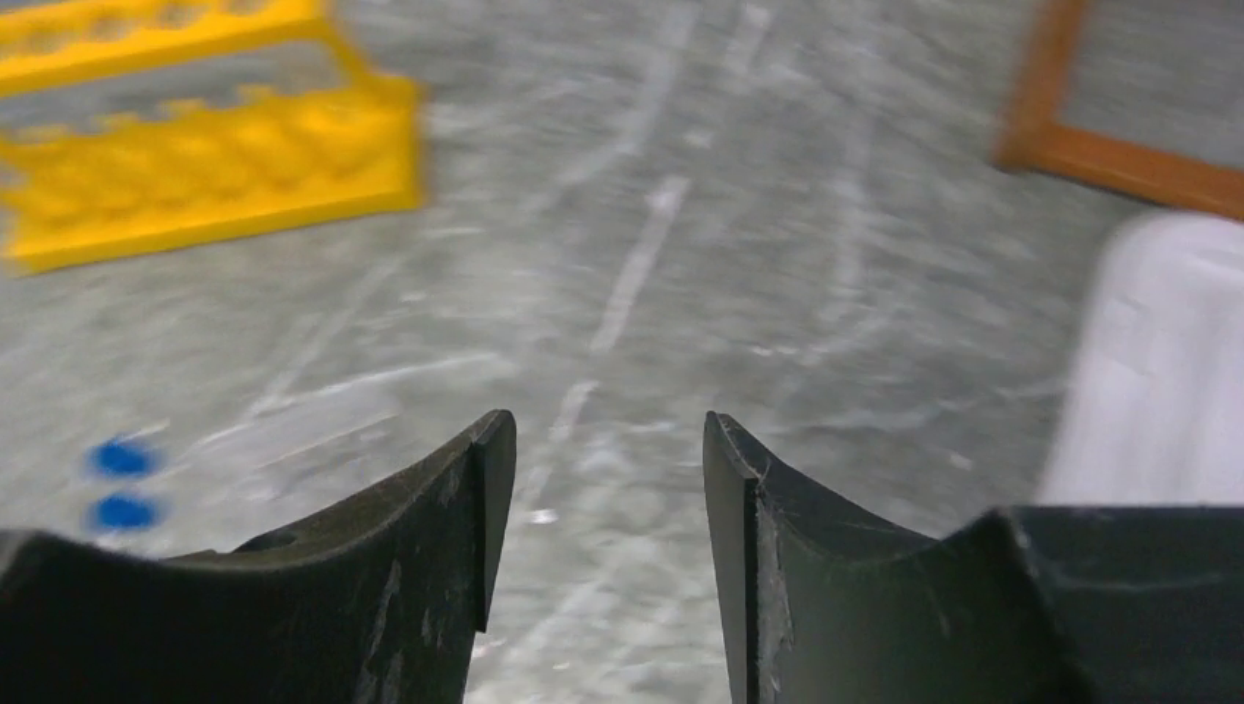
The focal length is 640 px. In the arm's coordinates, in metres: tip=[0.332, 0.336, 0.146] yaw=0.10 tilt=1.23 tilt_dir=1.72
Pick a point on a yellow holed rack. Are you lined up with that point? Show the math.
Yellow holed rack: pixel (140, 187)
Where the gripper would land if lowered vertically: (664, 500)
Error right in the image ≈ -0.282 m
Error up in the image ≈ 0.170 m
Image right, in the arm's axes = (cos(yaw), sin(yaw)) = (cos(0.10), sin(0.10)) = (0.995, 0.100)
Image up, in the arm's axes = (-sin(yaw), cos(yaw)) = (-0.100, 0.995)
Move = error right × image right + error up × image up = -0.282 × (0.995, 0.100) + 0.170 × (-0.100, 0.995) = (-0.298, 0.141) m
New position = tip + move = (0.332, 0.336) + (-0.298, 0.141) = (0.034, 0.477) m
Distance to move = √((-0.298)² + 0.141²) = 0.330 m
Lined up (within 0.02 m)? 0.330 ≥ 0.02, so no
